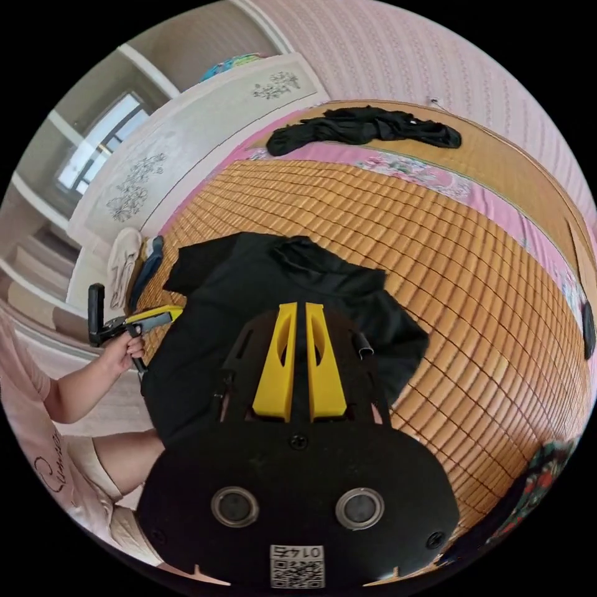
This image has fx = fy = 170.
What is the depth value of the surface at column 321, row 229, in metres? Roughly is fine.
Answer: About 0.34 m.
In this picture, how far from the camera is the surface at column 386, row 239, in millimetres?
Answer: About 281 mm.
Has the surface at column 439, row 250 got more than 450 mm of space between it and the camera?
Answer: No.
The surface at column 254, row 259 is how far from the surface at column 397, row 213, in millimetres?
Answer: About 318 mm.
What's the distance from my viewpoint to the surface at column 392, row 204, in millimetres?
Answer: About 303 mm.
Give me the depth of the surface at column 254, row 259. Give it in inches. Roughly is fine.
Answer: About 14 in.
